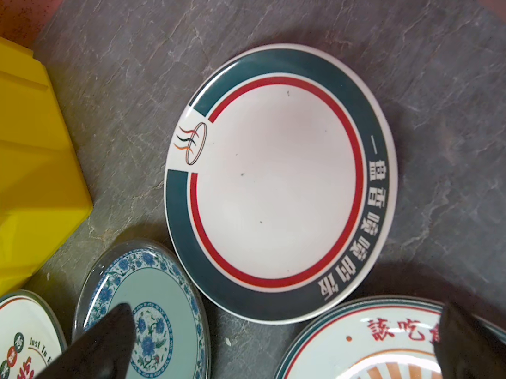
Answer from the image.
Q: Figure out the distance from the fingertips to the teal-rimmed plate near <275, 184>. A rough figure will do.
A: 14 cm
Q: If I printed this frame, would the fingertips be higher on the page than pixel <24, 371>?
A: yes
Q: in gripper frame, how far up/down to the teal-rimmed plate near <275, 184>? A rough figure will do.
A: 4 cm down
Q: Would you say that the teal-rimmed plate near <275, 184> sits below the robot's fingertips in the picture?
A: no
